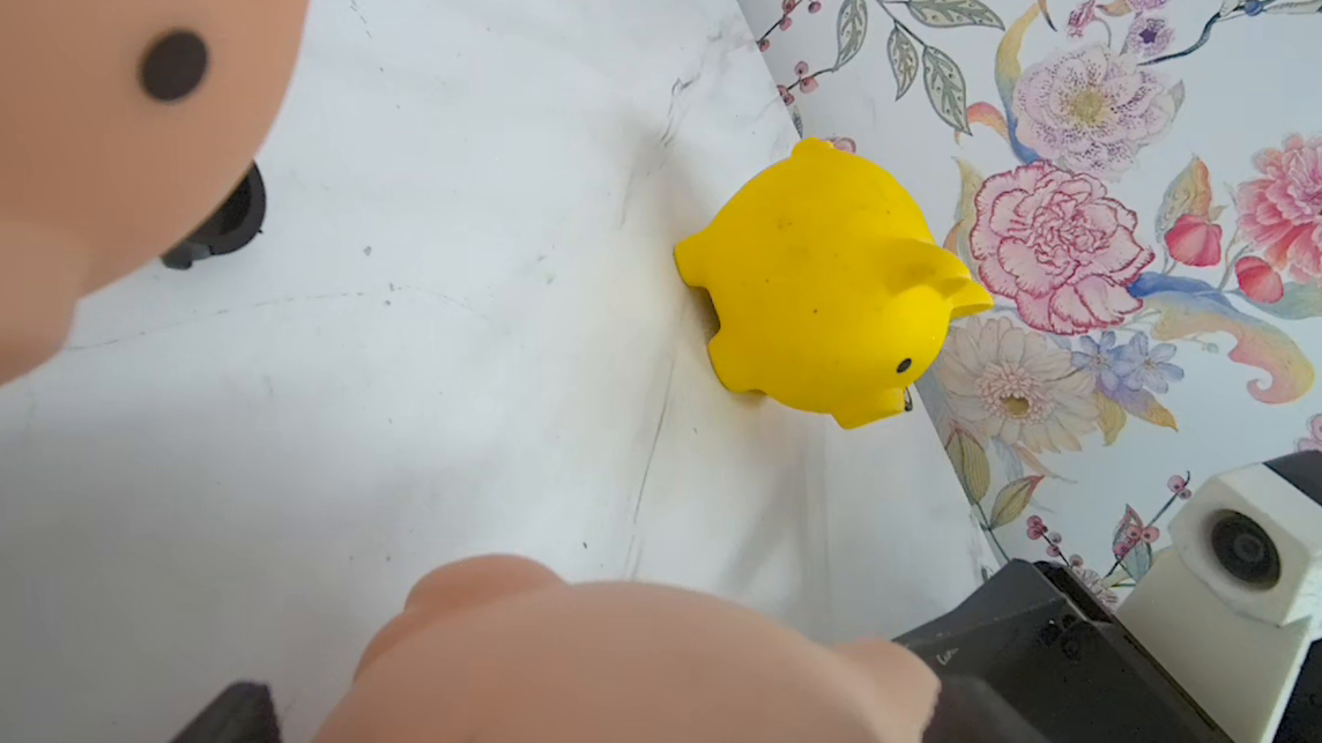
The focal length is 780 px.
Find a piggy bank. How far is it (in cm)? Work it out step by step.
Pixel: (819, 267)
Opposite edges: (726, 385), (920, 210)
Size in the image = √((920 - 726)² + (385 - 210)²) = 261 px
Real size ≈ 10.8 cm
Distance from the camera = focal length · real size / size in the image = 780 · 10.8 / 261 = 32.3 cm
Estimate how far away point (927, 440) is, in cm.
64.7
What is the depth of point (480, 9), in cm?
30.8
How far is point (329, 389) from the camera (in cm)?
17.2
